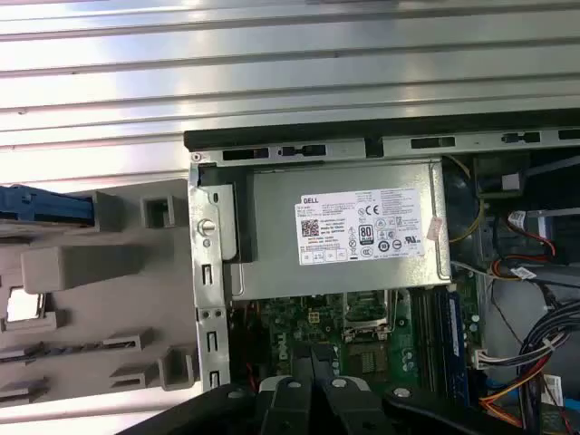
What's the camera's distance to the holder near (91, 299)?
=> 0.363 metres from the camera.
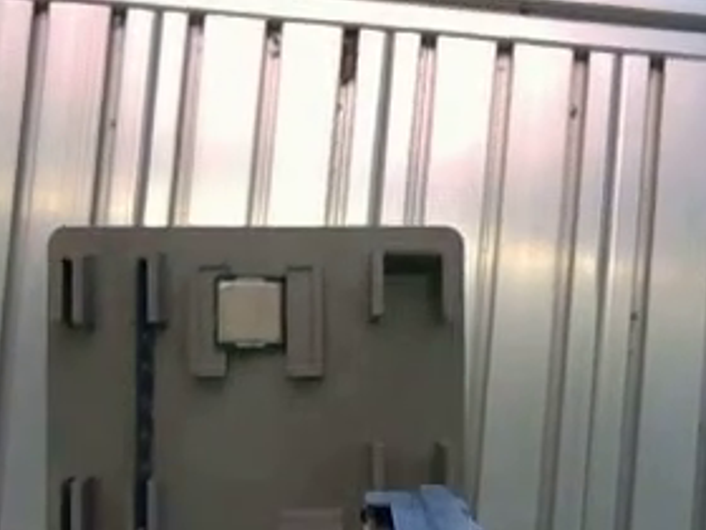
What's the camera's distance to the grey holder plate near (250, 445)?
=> 0.494 metres from the camera.
